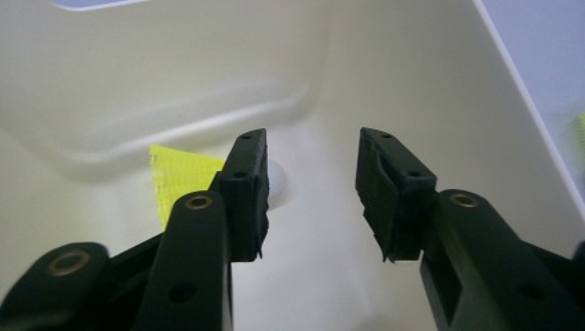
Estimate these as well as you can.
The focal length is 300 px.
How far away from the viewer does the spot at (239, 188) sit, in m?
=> The depth is 0.082 m.
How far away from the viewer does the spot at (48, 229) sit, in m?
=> The depth is 0.184 m.
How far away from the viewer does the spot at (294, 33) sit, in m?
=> The depth is 0.181 m.
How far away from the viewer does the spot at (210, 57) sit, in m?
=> The depth is 0.185 m.
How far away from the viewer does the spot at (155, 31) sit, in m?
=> The depth is 0.153 m.
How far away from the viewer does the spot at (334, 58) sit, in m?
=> The depth is 0.176 m.
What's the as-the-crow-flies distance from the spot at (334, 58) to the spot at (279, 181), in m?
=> 0.089 m
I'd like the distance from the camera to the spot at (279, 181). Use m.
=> About 0.212 m.
